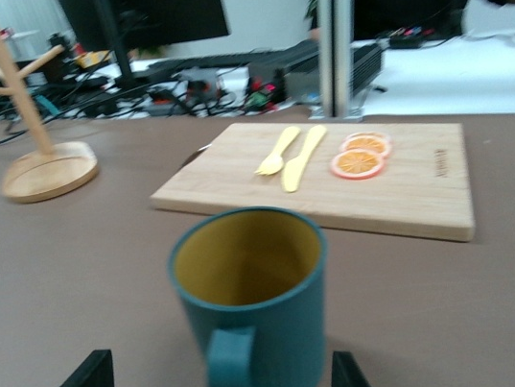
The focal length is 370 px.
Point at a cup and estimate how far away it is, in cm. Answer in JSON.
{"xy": [251, 315], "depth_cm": 16.1}
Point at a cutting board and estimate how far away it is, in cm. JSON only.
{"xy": [338, 181], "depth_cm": 40.0}
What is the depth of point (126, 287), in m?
0.330
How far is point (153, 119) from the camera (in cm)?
75.3
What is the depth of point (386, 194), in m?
0.365
